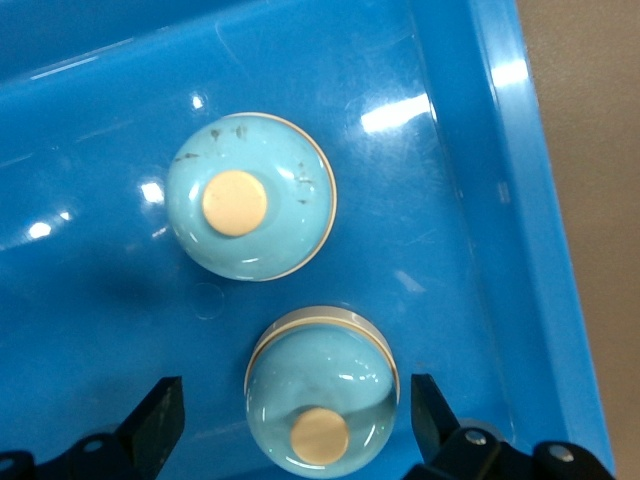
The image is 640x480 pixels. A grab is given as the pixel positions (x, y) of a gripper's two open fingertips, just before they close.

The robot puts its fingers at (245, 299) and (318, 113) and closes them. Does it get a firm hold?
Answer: Yes

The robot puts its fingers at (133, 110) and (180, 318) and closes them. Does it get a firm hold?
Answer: No

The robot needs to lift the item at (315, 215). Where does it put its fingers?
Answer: [[232, 87], [280, 298]]

